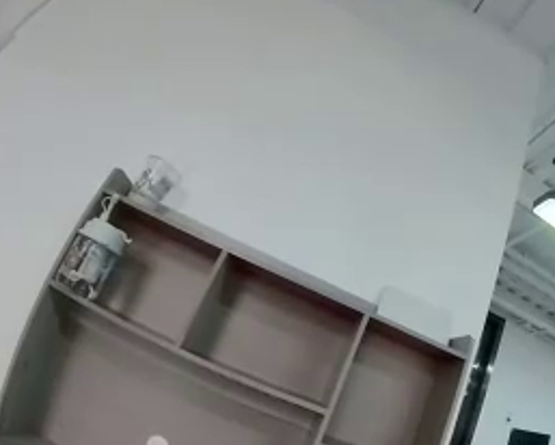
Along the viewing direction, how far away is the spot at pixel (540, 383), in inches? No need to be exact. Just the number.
110

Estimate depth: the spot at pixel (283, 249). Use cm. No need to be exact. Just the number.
82

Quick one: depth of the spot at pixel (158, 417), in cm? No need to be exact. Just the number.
66

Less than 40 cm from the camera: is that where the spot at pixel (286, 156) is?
No.

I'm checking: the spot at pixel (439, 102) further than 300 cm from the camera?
No.

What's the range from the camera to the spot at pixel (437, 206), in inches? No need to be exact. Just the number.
35

